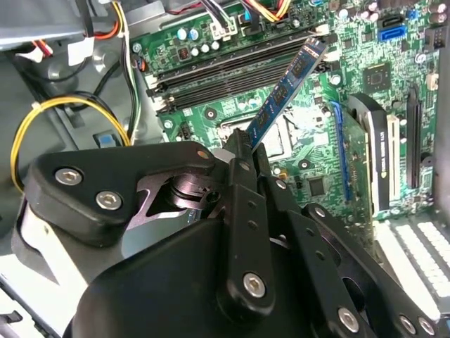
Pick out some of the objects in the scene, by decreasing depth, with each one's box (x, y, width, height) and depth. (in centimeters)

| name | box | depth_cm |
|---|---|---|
| green computer motherboard | [133, 0, 313, 249] | 24.7 |
| black RAM slot | [406, 84, 16, 105] | 23.0 |
| black RAM slot | [158, 32, 153, 54] | 22.6 |
| white cable connector | [15, 47, 29, 16] | 19.3 |

